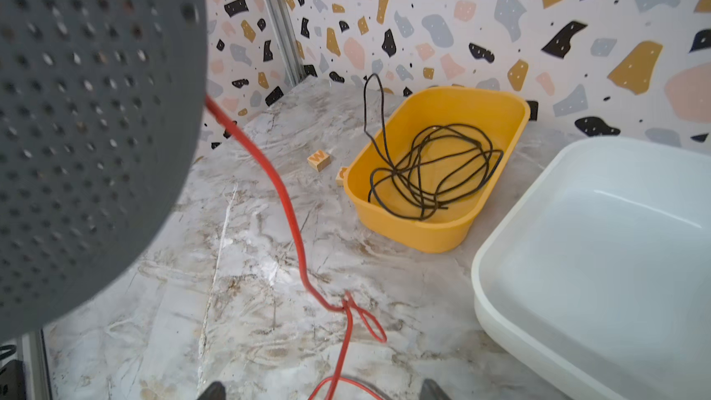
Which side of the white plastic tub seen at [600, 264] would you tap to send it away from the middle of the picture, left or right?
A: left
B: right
A
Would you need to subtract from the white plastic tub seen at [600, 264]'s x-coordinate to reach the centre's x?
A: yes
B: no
A
